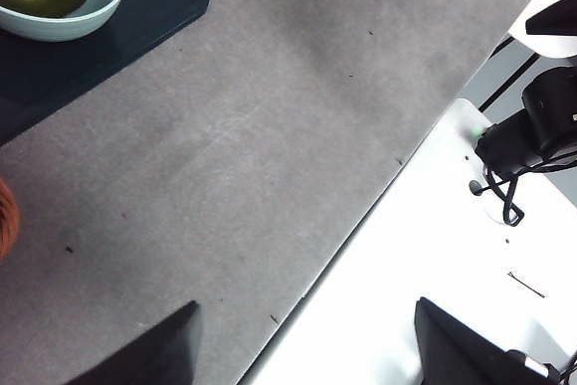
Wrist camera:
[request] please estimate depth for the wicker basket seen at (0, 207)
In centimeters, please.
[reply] roughly 25.4 cm
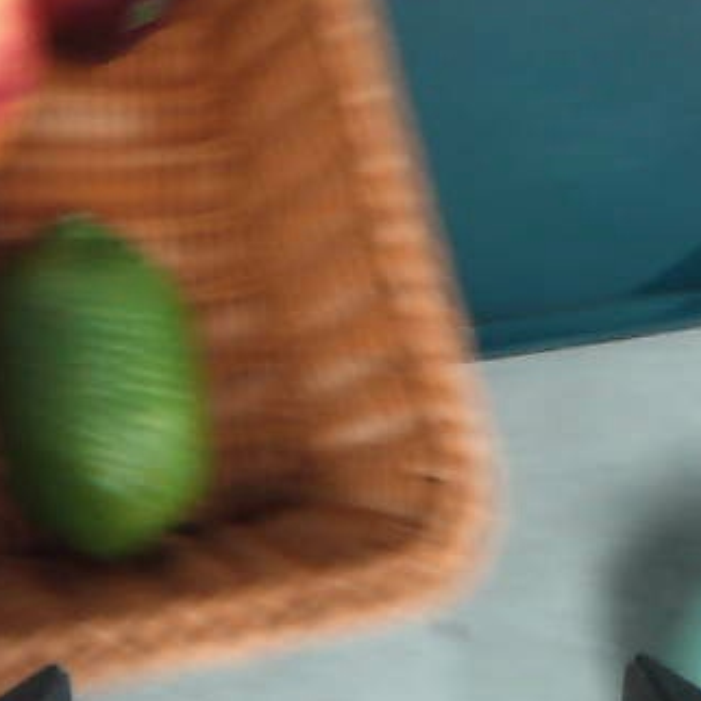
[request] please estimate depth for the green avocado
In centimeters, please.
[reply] roughly 23.9 cm
